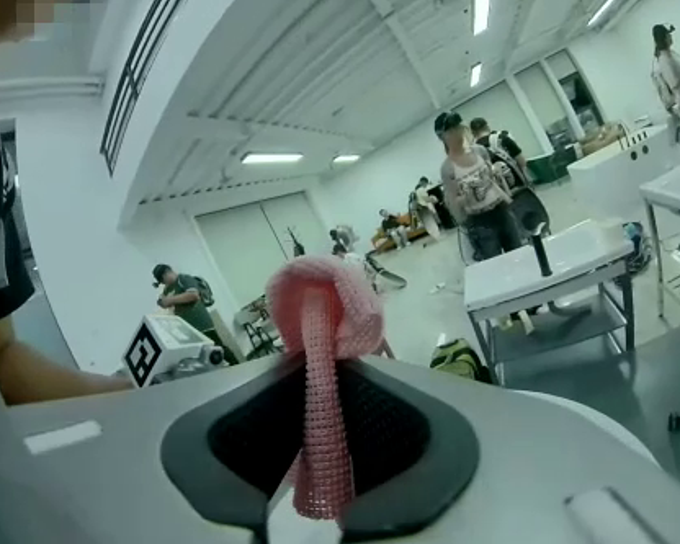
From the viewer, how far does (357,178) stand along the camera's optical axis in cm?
607.1

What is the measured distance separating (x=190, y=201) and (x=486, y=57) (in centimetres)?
628.4

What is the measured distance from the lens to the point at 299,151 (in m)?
3.978

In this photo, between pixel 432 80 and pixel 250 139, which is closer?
pixel 250 139

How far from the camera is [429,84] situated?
3.443m

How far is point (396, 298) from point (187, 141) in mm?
3544

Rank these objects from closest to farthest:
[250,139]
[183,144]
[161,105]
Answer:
[161,105]
[183,144]
[250,139]

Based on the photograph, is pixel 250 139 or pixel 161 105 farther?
pixel 250 139

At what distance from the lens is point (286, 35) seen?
144.7 cm

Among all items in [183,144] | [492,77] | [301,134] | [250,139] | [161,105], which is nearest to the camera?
[161,105]

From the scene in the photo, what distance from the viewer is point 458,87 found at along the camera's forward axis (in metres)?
4.168

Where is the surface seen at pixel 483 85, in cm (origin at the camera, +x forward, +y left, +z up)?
(432.8, -349.4, 421.2)

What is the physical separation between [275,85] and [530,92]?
233.62 inches

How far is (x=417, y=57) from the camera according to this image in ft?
7.970

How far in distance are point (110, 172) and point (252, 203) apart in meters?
2.768

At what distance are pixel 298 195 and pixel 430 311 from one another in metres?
4.471

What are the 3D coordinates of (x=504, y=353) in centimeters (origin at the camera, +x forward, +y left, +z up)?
(111.8, -81.3, -43.1)

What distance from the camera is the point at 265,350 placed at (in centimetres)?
398.1

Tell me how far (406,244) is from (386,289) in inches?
87.81

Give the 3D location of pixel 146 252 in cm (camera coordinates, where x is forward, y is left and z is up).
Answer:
(297.6, 278.6, 18.4)

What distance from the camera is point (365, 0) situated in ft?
4.390

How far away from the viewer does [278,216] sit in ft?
17.492
